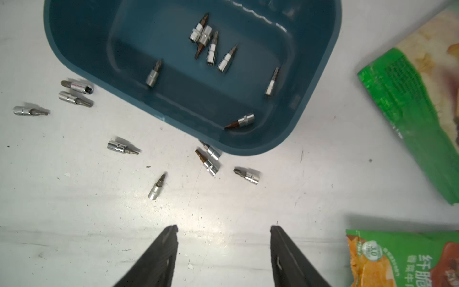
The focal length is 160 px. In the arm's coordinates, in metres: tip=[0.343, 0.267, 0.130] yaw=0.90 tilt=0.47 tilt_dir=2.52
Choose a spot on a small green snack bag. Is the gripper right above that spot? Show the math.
Small green snack bag: at (394, 259)
Where the gripper would land: (228, 185)
Error right in the picture ~ 0.189 m
Error up in the picture ~ -0.067 m
Picture right, in the arm's axes = (cos(yaw), sin(yaw)) = (cos(0.90), sin(0.90)) = (0.622, 0.783)
Picture up, in the arm's axes = (-sin(yaw), cos(yaw)) = (-0.783, 0.622)
Move = error right * picture right + error up * picture up = 0.189 * (0.622, 0.783) + (-0.067) * (-0.783, 0.622) = (0.170, 0.106) m
Goal = tip + move = (0.343, 0.267) + (0.170, 0.106) = (0.513, 0.373) m
Distance to move = sqrt(0.170**2 + 0.106**2) = 0.200 m
Lined up (within 0.02 m)? 0.200 >= 0.02, so no
